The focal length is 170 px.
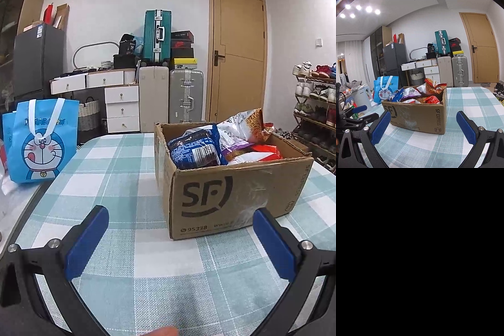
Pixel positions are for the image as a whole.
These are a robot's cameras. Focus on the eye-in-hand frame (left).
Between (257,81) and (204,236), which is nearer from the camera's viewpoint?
(204,236)

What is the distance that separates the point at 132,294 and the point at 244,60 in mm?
3660

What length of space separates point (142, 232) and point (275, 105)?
11.794ft

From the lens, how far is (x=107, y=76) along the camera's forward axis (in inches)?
79.94

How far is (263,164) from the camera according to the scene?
0.19 meters

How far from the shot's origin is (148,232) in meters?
0.26

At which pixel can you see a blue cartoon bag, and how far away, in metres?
[40,141], 0.486 metres

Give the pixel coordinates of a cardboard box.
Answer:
(229, 189)

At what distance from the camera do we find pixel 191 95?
7.358ft

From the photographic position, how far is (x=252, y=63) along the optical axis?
8.766ft

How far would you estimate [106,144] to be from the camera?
61.2 cm

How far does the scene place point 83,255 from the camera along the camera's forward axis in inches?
2.84

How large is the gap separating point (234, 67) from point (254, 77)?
0.51 metres

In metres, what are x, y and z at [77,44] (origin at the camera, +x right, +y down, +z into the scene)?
(-1.581, -2.013, 2.042)

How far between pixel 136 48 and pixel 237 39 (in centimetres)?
194.4

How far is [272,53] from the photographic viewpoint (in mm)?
2446

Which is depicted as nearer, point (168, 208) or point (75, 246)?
point (75, 246)

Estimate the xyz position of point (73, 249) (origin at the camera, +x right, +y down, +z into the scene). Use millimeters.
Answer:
(-44, 38, 65)
